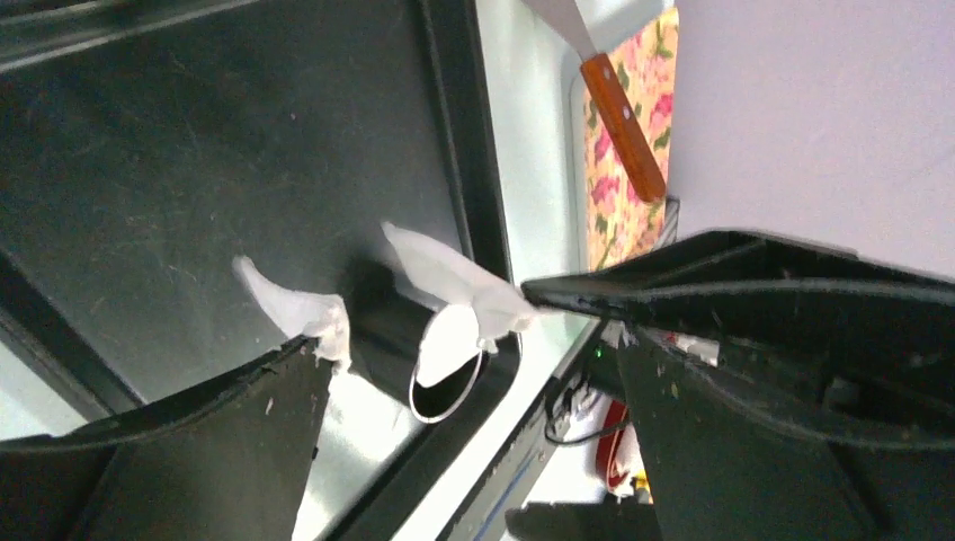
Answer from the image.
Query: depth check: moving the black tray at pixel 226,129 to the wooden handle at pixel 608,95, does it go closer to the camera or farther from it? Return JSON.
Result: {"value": "farther"}
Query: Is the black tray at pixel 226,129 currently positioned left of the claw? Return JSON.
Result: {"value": true}
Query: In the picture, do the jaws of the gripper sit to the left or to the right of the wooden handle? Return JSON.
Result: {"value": "left"}
